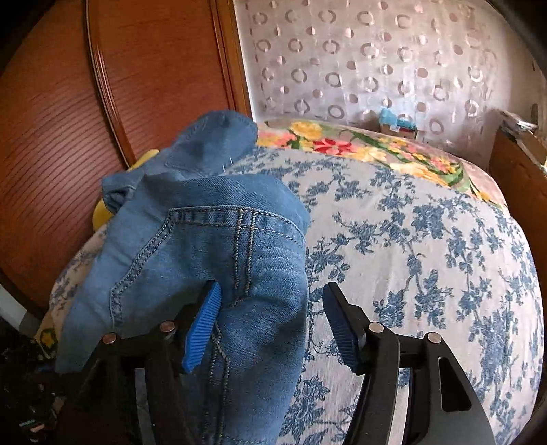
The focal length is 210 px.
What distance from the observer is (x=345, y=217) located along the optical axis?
234 mm

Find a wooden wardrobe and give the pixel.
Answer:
(85, 103)

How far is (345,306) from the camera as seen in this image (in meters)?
0.090

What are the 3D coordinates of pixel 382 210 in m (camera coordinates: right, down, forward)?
(0.137, -0.030, 0.236)

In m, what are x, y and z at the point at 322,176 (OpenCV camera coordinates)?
(0.074, -0.085, 0.296)

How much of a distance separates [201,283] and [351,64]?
1.900 metres

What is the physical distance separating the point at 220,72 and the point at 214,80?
0.077m

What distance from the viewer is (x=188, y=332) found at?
0.072m

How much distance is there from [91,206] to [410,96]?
83.46 inches

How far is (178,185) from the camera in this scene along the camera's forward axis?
14.4 cm

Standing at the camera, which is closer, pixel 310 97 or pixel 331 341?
pixel 331 341

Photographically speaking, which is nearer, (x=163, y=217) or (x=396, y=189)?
(x=163, y=217)

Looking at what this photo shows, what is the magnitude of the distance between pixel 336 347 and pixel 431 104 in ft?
6.345

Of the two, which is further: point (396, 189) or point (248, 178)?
point (396, 189)

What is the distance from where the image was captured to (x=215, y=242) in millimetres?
127

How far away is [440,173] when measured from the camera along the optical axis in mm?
723

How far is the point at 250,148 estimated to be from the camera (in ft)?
1.153

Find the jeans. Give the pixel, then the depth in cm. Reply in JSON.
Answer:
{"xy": [205, 253], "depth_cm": 12.7}

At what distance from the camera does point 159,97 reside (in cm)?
63.6
